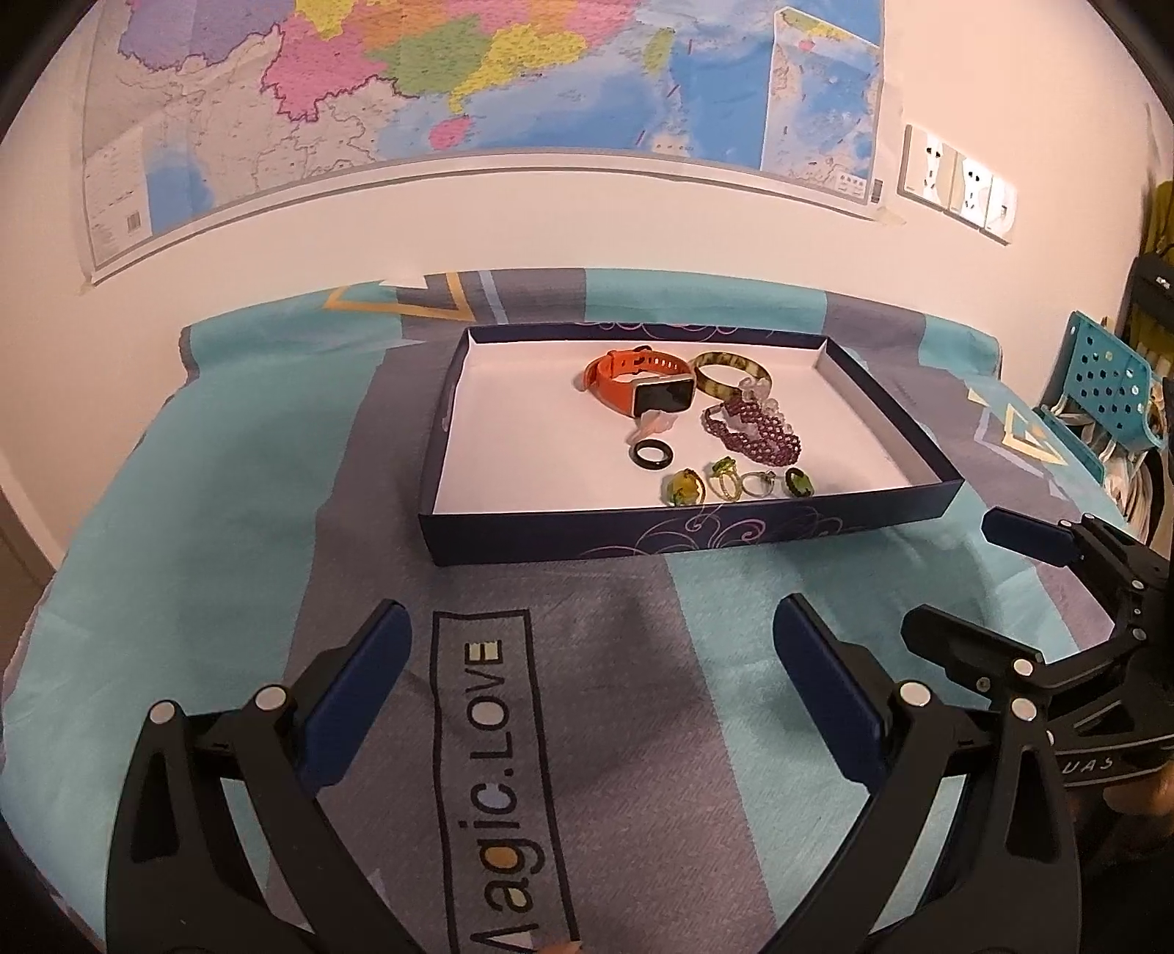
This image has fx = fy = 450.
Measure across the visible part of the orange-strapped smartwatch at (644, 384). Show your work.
Real size ≈ 7.1 cm
Edges: (588, 364), (692, 401)
Size in pixels = √((692 − 588)² + (401 − 364)²) = 110 px
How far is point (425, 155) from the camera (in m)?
0.293
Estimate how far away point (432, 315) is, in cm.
37.1
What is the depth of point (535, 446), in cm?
25.2
